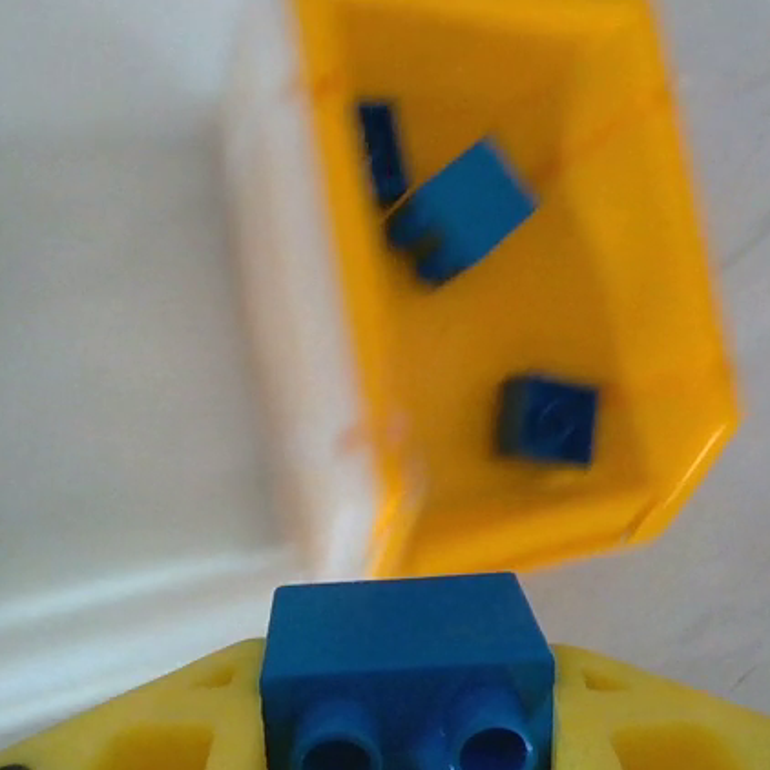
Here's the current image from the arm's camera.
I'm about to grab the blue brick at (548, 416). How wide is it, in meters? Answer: 0.037 meters
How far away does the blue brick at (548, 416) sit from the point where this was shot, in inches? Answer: 10.2 inches
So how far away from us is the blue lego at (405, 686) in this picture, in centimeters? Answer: 7.7 centimeters
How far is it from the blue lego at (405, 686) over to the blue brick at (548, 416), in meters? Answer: 0.192 meters
